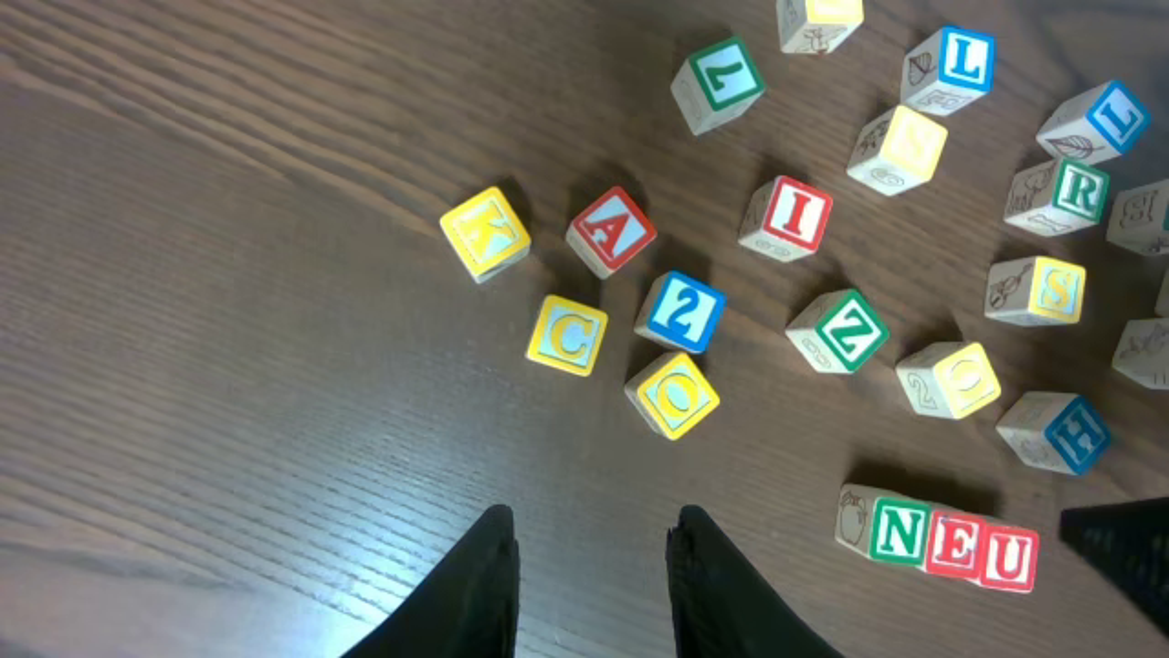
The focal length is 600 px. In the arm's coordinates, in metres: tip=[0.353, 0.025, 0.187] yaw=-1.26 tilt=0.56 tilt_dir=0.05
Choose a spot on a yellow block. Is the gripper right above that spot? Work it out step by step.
Yellow block: at (676, 393)
Where the gripper would land: (520, 429)
Gap right in the image ≈ 0.068 m
Gap up in the image ≈ 0.019 m
Image right, in the arm's axes = (cos(yaw), sin(yaw)) = (cos(-1.26), sin(-1.26)) = (0.306, -0.952)
Image up, in the arm's axes = (-sin(yaw), cos(yaw)) = (0.952, 0.306)
Move = gap right × image right + gap up × image up = 0.068 × (0.306, -0.952) + 0.019 × (0.952, 0.306) = (0.039, -0.059) m
Goal = tip + move = (0.353, 0.025) + (0.039, -0.059) = (0.392, -0.034) m
Distance to move = √(0.039² + (-0.059)²) = 0.071 m
Lined up (within 0.02 m)? 0.071 ≥ 0.02, so no
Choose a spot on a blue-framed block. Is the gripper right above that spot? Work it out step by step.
Blue-framed block: at (707, 300)
Where the gripper would land: (520, 429)
Gap right in the image ≈ 0.083 m
Gap up in the image ≈ 0.062 m
Image right, in the arm's axes = (cos(yaw), sin(yaw)) = (cos(-1.26), sin(-1.26)) = (0.306, -0.952)
Image up, in the arm's axes = (-sin(yaw), cos(yaw)) = (0.952, 0.306)
Move = gap right × image right + gap up × image up = 0.083 × (0.306, -0.952) + 0.062 × (0.952, 0.306) = (0.084, -0.060) m
Goal = tip + move = (0.353, 0.025) + (0.084, -0.060) = (0.437, -0.035) m
Distance to move = √(0.084² + (-0.060)²) = 0.103 m
Lined up (within 0.02 m)? 0.103 ≥ 0.02, so no
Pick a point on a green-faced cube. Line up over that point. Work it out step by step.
Green-faced cube: at (716, 88)
Where the gripper would land: (520, 429)
Gap right in the image ≈ 0.087 m
Gap up in the image ≈ 0.162 m
Image right, in the arm's axes = (cos(yaw), sin(yaw)) = (cos(-1.26), sin(-1.26)) = (0.306, -0.952)
Image up, in the arm's axes = (-sin(yaw), cos(yaw)) = (0.952, 0.306)
Move = gap right × image right + gap up × image up = 0.087 × (0.306, -0.952) + 0.162 × (0.952, 0.306) = (0.181, -0.033) m
Goal = tip + move = (0.353, 0.025) + (0.181, -0.033) = (0.534, -0.008) m
Distance to move = √(0.181² + (-0.033)²) = 0.184 m
Lined up to begin with (within 0.02 m)? 0.184 ≥ 0.02, so no
